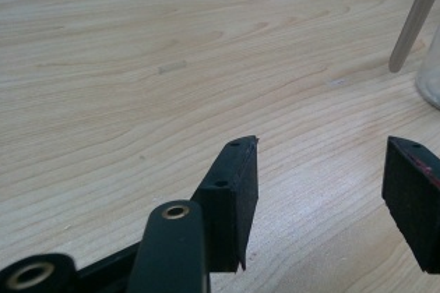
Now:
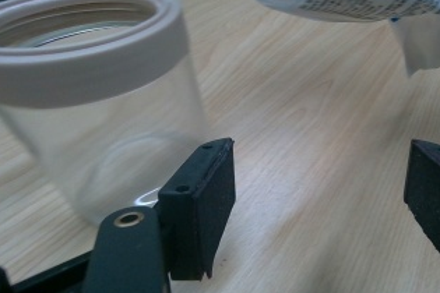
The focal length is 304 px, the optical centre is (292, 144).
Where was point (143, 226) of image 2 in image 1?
on the gripper
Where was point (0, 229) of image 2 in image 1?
[381, 94]
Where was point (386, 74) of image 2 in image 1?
out of view
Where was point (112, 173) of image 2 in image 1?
out of view
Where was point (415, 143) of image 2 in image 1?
on the gripper
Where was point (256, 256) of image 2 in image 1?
out of view
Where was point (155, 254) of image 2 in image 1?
on the gripper
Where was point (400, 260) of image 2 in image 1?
out of view
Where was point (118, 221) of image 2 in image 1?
on the gripper
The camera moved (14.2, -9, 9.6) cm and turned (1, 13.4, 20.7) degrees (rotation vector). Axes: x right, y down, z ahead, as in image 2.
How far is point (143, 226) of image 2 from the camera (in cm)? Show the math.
Same point in image 1: it moves with the camera, so can't triangulate
Estimated depth ≈ 6.4 cm
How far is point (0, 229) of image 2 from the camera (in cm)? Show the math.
Same point in image 1: (381, 94)
Lens distortion: small
Corrected for the turn = (381, 94) rotated by (-1, -13.4, -20.7) degrees = (287, 86)
Shift in x = 287 − 0 = 287 px
Pixels from centre = 287 − 292 = -5 px
Depth = (focal length × move right − pixels from centre × move ahead) / shift = (304 × 14.2 − (-5) × 9.6) / 287 = (4316.8 − (-48)) / 287 = 4364.8 / 287 = 15.2 cm
